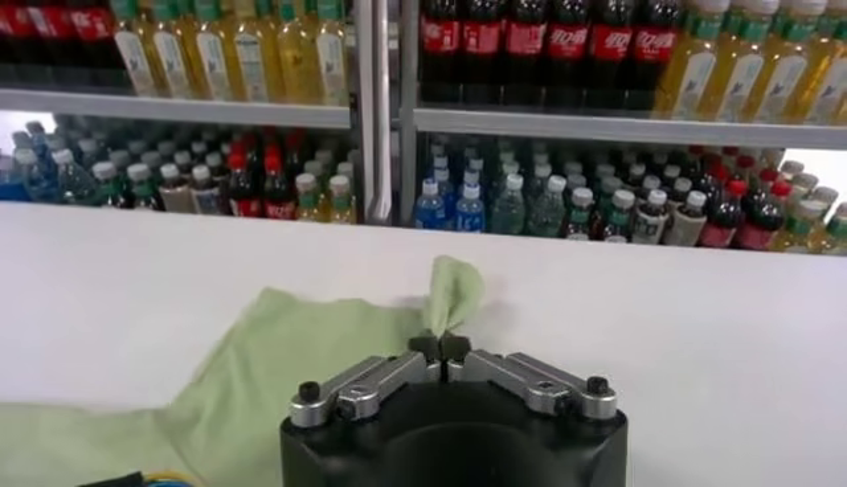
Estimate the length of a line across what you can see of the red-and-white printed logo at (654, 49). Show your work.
Actual size ≈ 4.7 cm
Opposite edges: (653, 61), (656, 30)
Size in pixels = √((656 − 653)² + (61 − 30)²) = 31 px
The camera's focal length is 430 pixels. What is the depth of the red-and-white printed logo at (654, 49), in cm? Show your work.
Depth = focal length × actual size / size in pixels = 430 × 4.7 / 31 = 65.2 cm
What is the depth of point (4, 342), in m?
0.396
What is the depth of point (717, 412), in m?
0.339
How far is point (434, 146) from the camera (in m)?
0.837
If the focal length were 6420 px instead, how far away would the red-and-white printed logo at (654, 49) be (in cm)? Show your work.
Depth = focal length × actual size / size in pixels = 6420 × 4.7 / 31 = 973.4 cm
